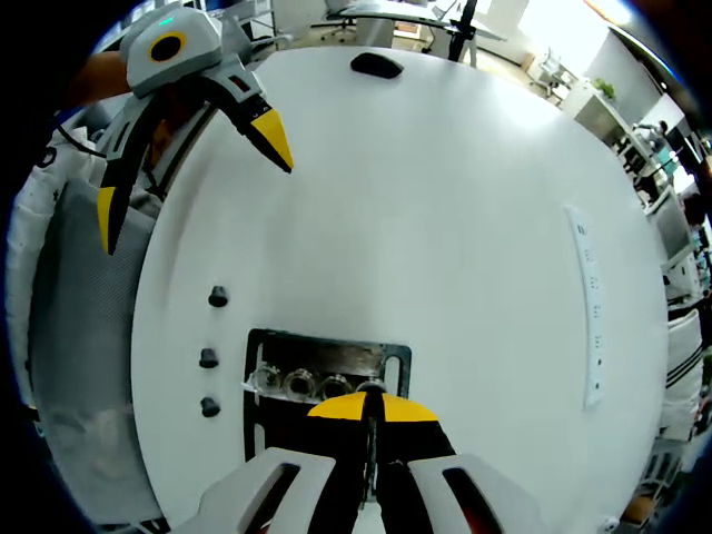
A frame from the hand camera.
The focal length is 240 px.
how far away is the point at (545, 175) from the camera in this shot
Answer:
26.4 centimeters
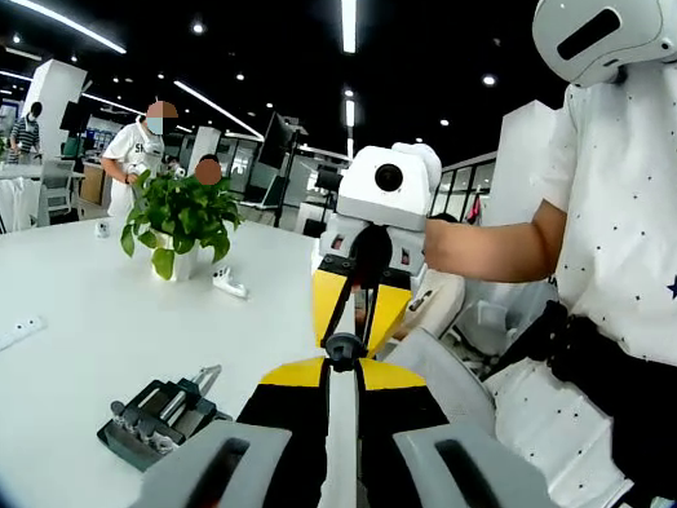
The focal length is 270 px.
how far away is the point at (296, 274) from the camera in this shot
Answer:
94.2 centimeters
